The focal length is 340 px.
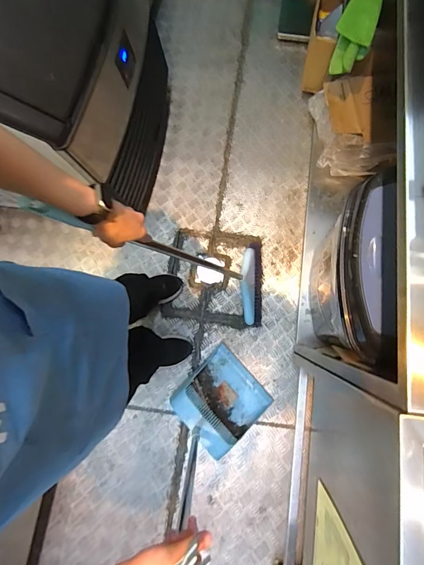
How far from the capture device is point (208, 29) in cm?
140.2

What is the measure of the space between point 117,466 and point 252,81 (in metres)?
1.507

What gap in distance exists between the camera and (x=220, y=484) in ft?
3.864

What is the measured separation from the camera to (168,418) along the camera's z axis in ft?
3.971

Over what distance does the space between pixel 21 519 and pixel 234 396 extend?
70.8 cm

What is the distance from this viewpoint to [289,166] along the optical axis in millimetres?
1262

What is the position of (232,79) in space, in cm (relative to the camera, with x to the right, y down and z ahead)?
(8.7, -87.8, 132.5)

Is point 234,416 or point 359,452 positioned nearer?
point 359,452

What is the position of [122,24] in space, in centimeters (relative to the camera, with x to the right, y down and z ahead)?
(-21.7, -63.0, 76.2)

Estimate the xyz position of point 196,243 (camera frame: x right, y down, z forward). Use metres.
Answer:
(-0.051, -0.158, 1.275)

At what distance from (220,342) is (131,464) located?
1.483 ft

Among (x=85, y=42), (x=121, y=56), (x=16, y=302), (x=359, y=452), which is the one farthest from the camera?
(x=359, y=452)

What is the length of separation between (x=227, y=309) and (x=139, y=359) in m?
0.327

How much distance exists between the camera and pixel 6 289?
0.445 metres

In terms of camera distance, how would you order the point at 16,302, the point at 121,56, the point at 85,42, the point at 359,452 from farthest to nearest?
the point at 359,452 → the point at 121,56 → the point at 85,42 → the point at 16,302

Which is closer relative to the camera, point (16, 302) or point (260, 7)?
point (16, 302)

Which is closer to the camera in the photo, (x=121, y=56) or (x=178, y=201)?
(x=121, y=56)

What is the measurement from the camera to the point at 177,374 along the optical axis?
1.229m

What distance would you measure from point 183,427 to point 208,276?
49.2cm

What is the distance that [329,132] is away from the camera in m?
1.097

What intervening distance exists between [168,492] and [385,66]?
1.553 metres

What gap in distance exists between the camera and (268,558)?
1130 mm

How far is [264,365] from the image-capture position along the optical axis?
3.956ft
